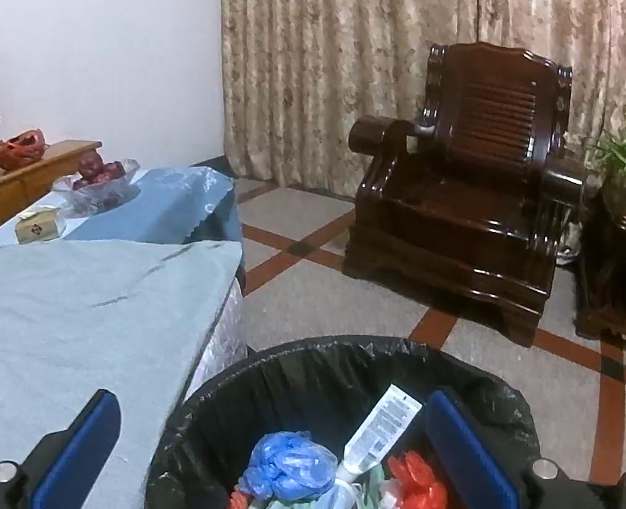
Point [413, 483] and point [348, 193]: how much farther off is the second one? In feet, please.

6.9 ft

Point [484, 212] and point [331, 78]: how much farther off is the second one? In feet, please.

2.9 ft

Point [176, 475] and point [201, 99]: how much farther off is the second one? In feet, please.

7.2 ft

